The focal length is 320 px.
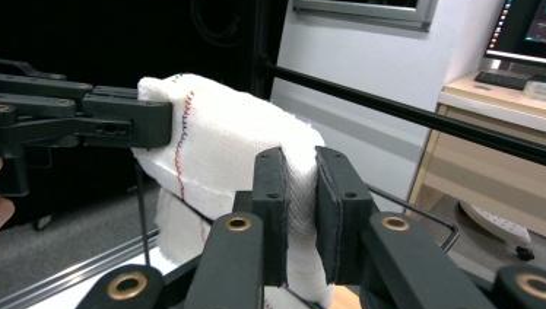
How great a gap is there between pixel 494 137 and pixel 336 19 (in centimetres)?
81.8

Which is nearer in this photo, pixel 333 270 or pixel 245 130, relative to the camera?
pixel 333 270

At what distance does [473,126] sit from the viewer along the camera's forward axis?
844 millimetres

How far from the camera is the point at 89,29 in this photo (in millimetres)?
1050

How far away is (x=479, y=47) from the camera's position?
1297 mm

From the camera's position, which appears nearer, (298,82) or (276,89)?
(298,82)

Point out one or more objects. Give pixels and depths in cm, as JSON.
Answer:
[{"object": "white wall", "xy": [370, 59], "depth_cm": 129.7}]

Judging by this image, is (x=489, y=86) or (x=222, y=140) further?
(x=489, y=86)

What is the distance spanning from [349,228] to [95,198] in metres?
1.647

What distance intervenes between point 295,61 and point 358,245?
1567 millimetres

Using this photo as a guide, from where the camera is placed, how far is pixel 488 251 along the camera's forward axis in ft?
4.775

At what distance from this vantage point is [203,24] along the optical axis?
51.73 inches

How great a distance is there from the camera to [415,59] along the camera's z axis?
3.859 feet

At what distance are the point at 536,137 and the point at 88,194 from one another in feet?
5.702

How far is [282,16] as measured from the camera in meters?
1.278

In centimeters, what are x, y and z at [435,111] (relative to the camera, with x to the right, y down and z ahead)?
(61.1, -16.2, 119.1)

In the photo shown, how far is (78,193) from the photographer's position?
139.4cm

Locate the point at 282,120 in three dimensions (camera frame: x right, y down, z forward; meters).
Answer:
(0.003, -0.012, 0.116)
